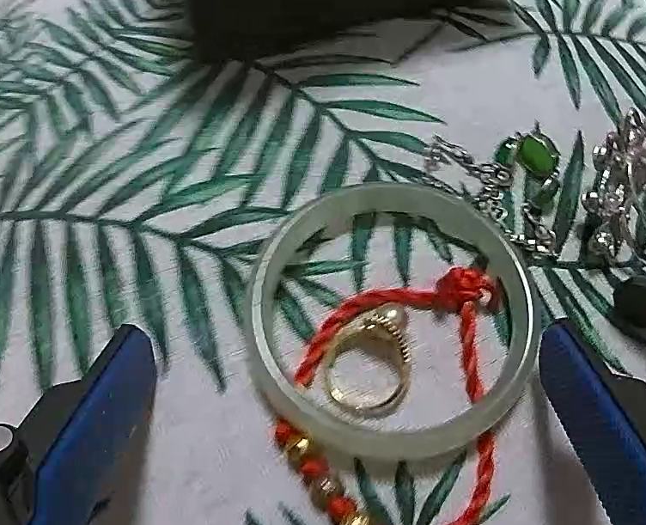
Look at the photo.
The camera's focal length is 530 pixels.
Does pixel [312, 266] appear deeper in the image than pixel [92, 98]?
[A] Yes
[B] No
B
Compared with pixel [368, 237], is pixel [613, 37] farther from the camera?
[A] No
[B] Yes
B
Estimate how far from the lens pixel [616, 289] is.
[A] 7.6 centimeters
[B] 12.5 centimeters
B
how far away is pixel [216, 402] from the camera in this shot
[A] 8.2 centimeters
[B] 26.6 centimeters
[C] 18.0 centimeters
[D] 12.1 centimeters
D
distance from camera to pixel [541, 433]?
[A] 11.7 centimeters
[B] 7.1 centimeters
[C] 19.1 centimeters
A
